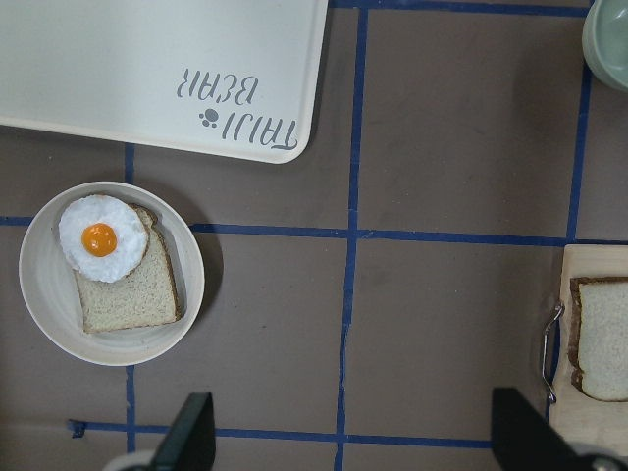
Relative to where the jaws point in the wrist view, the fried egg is 2.9 cm up.
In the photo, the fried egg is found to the left of the gripper.
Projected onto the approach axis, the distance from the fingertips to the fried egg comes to 31.6 cm.
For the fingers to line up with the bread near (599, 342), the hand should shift 28.9 cm right.
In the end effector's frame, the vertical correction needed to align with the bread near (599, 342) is 8.6 cm down.
